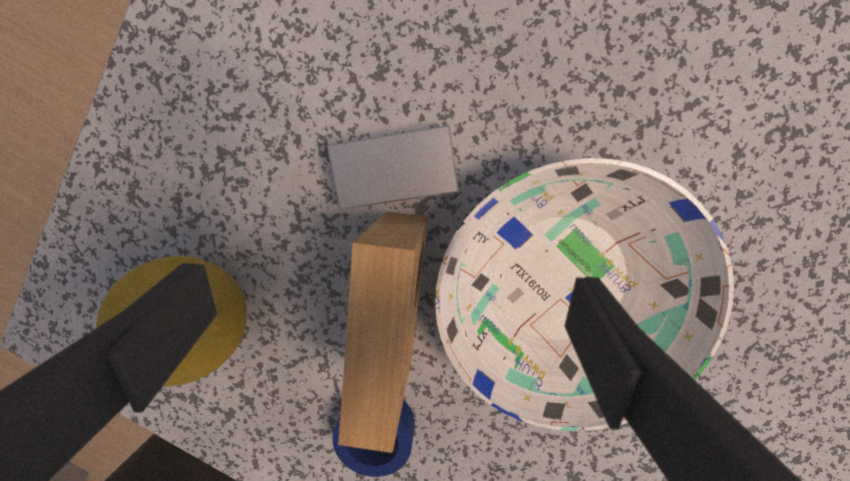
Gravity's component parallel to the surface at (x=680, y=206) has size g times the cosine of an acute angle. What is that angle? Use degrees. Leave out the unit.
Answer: 29
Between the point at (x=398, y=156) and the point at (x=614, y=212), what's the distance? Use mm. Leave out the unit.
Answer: 113
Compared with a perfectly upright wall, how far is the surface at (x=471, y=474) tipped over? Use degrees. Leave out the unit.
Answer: 90
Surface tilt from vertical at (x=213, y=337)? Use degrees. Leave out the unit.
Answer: 27
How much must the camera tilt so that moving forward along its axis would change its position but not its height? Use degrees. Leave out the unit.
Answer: 76
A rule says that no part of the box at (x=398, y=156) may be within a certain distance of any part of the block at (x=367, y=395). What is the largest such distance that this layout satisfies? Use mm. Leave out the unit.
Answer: 7
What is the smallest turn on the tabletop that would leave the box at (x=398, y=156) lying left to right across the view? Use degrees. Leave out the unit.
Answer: 9
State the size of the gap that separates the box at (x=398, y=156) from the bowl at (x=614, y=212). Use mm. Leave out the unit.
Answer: 16
